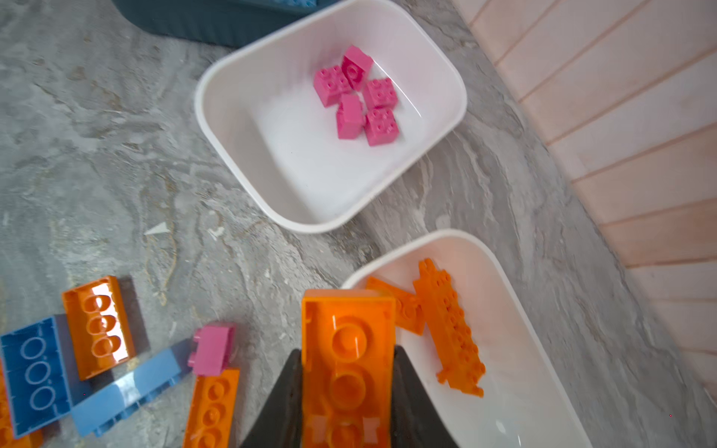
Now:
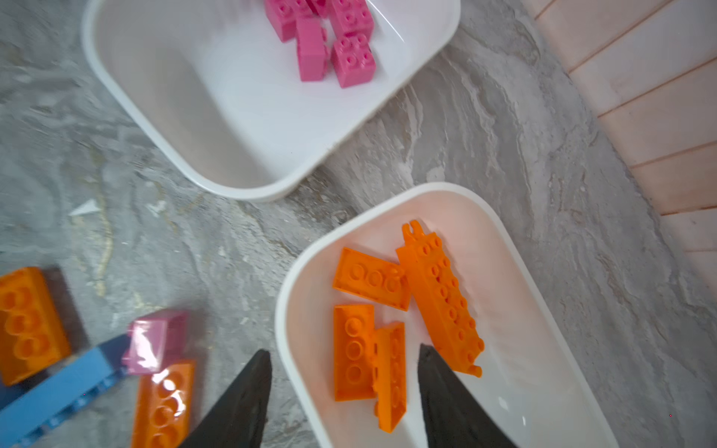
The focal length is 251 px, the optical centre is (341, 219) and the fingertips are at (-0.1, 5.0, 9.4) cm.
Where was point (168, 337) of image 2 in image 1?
[227, 345]
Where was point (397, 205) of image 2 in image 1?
[421, 246]
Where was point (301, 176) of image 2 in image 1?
[349, 218]
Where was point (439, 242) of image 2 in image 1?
[449, 278]
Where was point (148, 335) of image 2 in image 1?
[212, 341]
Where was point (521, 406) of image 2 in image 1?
[517, 427]
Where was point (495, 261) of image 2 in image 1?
[495, 296]
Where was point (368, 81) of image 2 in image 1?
[391, 143]
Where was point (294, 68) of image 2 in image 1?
[333, 127]
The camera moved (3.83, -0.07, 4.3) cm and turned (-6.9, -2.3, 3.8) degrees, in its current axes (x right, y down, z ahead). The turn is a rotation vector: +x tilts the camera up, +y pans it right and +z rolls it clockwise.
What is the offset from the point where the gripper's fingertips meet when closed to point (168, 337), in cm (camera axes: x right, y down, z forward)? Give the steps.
Same point in image 1: (227, 345)
Lens distortion: small
With the camera's turn undone = (227, 345) rotated by (6.9, 2.3, -3.8) degrees = (251, 314)
Parallax in x = 251 - 168 = 83 px
Pixels from centre = 251 - 341 = -90 px
Depth = (focal length * move right - pixels from centre * move ahead) / parallax = (251 * 3.83 - (-90) * 4.3) / 83 = (961.33 - (-387)) / 83 = 1348.33 / 83 = 16.2 cm
Right of the camera ≈ -11.1 cm
Down from the camera ≈ 7.2 cm
From the fingertips = (right, down, depth) - fingertips = (-11.1, 7.2, 16.2) - (-0.1, 5.0, 9.4) = (-11.0, 2.2, 6.8) cm
Would the fingertips close on that exact spot? no
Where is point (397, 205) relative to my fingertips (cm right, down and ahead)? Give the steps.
Same point in image 1: (421, 246)
Lens distortion: small
With the camera's turn undone = (421, 246) rotated by (6.9, 2.3, -3.8) degrees = (433, 210)
Parallax in x = 433 - 397 = 36 px
Pixels from centre = 433 - 341 = 92 px
Depth = (focal length * move right - pixels from centre * move ahead) / parallax = (251 * 3.83 - 92 * 4.3) / 36 = (961.33 - 395.6) / 36 = 565.73 / 36 = 15.7 cm
Right of the camera = (x - centre x) * depth / focal length = (397 - 341) * 15.7 / 251 = 3.5 cm
Down from the camera = (y - centre y) * depth / focal length = (205 - 219) * 15.7 / 251 = -0.9 cm
From the fingertips = (right, down, depth) - fingertips = (3.5, -0.9, 15.7) - (-0.1, 5.0, 9.4) = (3.6, -5.9, 6.3) cm
Would the fingertips close on that exact spot? no
